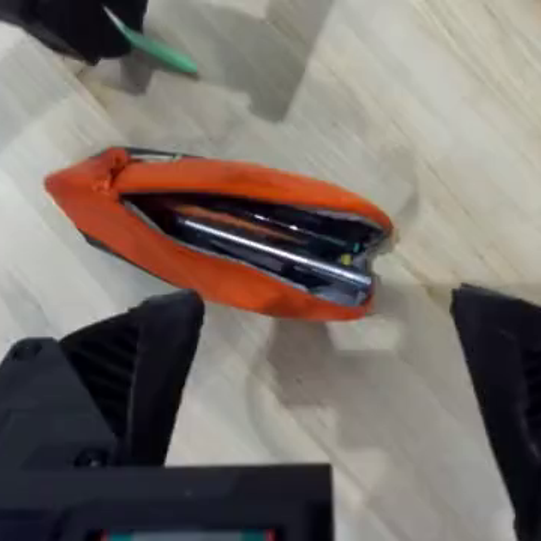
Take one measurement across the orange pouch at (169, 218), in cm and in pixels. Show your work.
True span ≈ 21.9 cm
Edges: (47, 190), (369, 264)
Span in pixels = √((369 − 47)² + (264 − 190)²) = 330 px
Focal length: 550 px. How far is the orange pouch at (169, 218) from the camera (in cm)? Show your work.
Depth = focal length × true span / span in pixels = 550 × 21.9 / 330 = 36.5 cm
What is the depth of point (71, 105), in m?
0.428
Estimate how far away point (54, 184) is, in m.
0.349
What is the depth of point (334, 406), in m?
0.408
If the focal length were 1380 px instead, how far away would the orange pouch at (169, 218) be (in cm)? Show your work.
Depth = focal length × true span / span in pixels = 1380 × 21.9 / 330 = 91.6 cm
